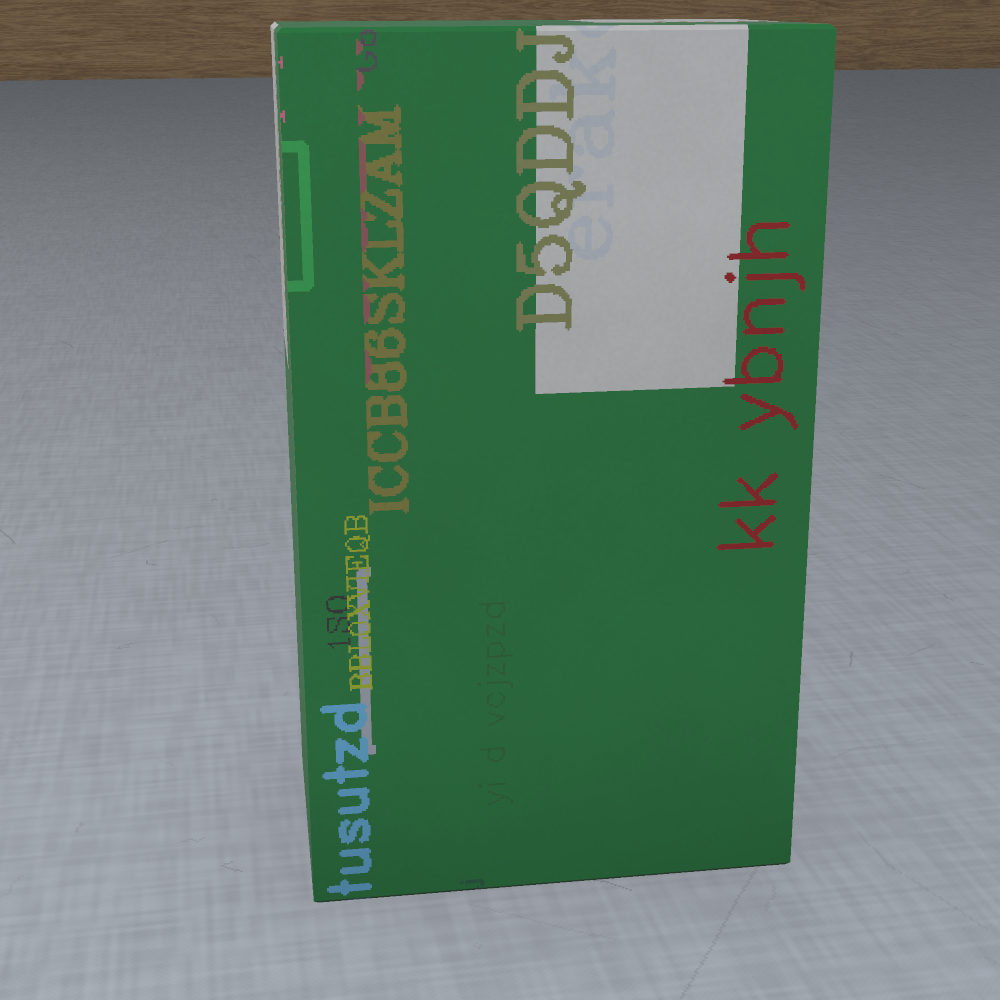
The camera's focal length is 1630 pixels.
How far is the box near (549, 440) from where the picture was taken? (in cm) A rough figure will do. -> about 28 cm
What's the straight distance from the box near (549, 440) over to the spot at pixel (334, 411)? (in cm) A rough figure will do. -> about 4 cm
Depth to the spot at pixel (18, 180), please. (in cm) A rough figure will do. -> about 149 cm
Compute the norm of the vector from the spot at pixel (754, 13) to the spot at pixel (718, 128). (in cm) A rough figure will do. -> about 338 cm
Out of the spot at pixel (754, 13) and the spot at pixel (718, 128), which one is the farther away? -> the spot at pixel (754, 13)
